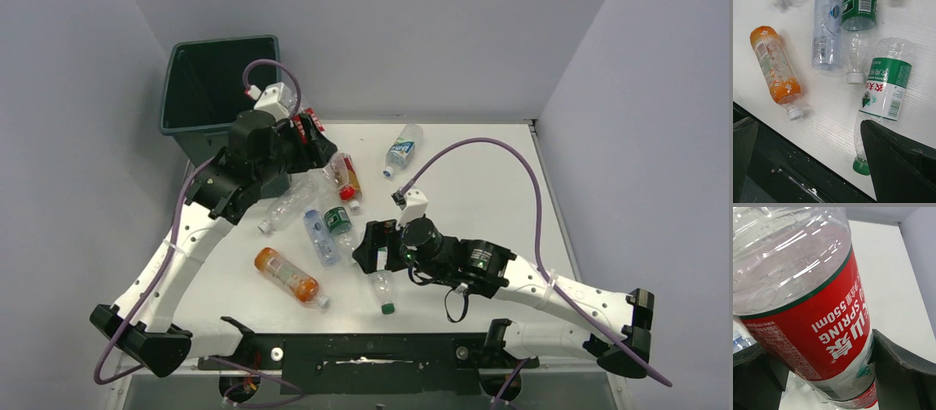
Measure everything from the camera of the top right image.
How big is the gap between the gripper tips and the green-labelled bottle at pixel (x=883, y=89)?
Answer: 173 millimeters
